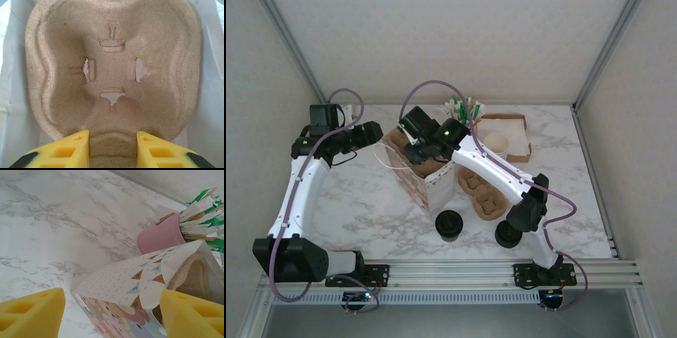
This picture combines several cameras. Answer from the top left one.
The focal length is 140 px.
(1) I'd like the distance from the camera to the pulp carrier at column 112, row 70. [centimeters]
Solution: 11.5
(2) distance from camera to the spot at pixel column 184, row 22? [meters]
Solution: 0.077
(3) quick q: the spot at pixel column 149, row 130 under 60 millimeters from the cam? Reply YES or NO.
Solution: NO
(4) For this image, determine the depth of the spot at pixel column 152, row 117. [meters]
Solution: 0.090
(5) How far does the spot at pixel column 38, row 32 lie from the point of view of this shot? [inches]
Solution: 3.0
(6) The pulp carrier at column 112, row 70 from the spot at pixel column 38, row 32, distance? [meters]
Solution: 0.059
